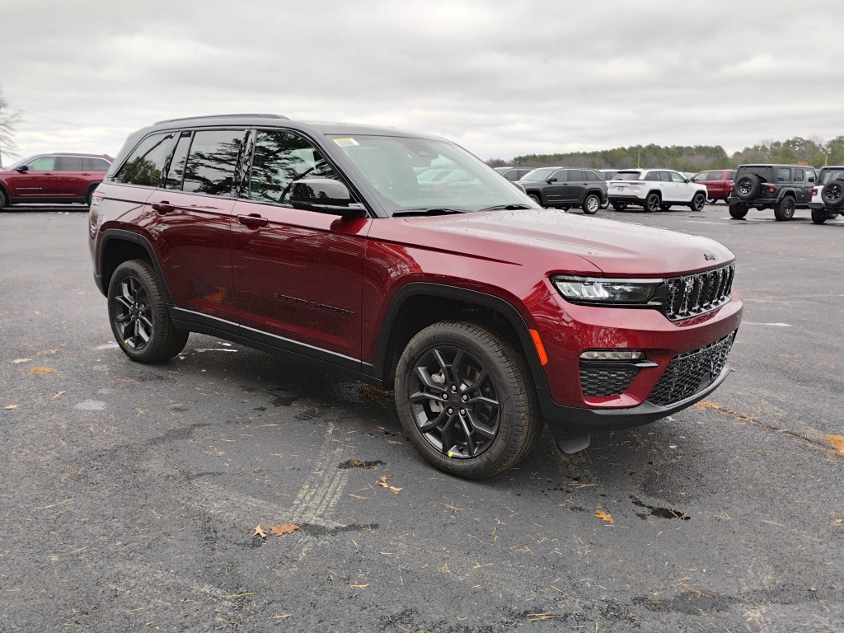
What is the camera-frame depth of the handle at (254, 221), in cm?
396.3
